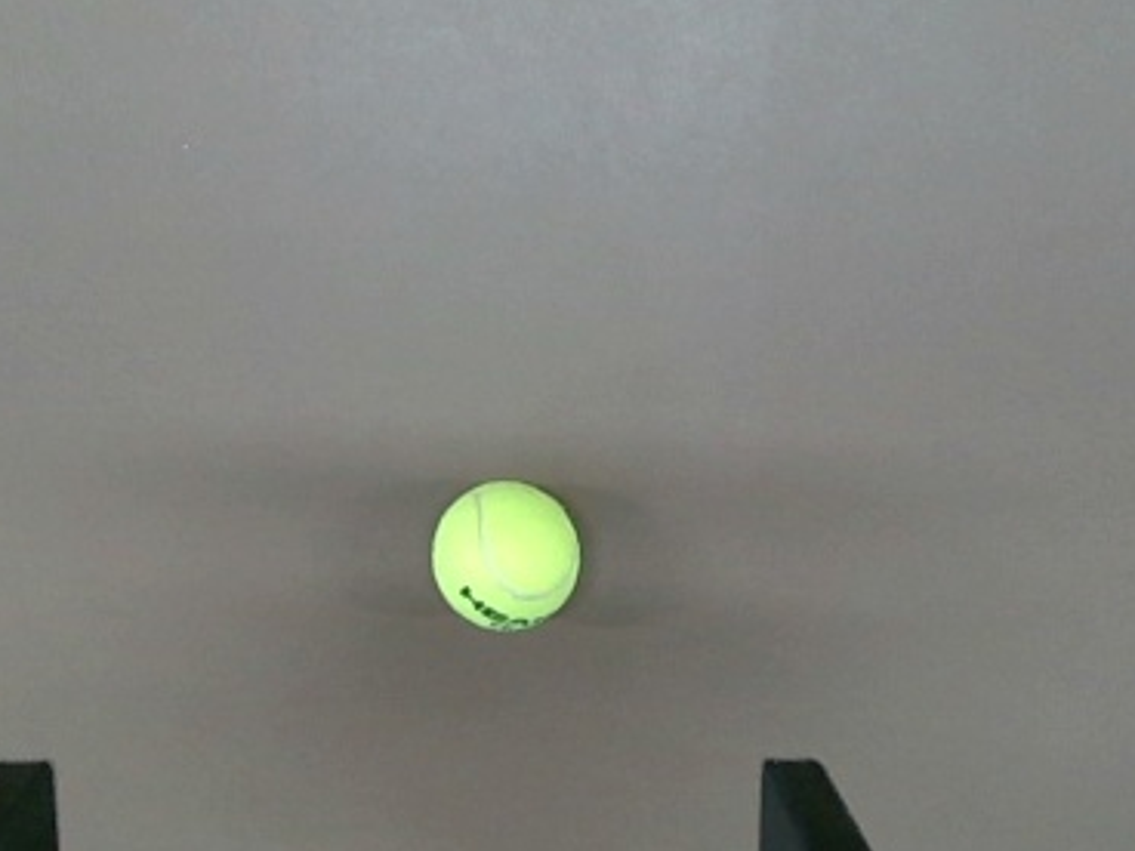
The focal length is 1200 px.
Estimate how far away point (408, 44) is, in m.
0.550
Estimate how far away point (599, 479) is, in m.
0.568
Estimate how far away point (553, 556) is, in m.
0.512
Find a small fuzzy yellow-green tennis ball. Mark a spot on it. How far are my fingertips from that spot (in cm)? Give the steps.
Where the fingertips would meet: pixel (412, 785), depth ~ 16.4 cm
Small fuzzy yellow-green tennis ball: pixel (510, 550), depth ~ 50.5 cm
Ahead = object depth - fingertip depth = 50.5 - 16.4 = 34.1 cm
Right of the fingertips ~ 2.0 cm
Down from the fingertips ~ 2.9 cm
Distance = sqrt(ahead**2 + right**2 + down**2) = sqrt(34.1**2 + 2.0**2 + 2.9**2) = 34.3 cm
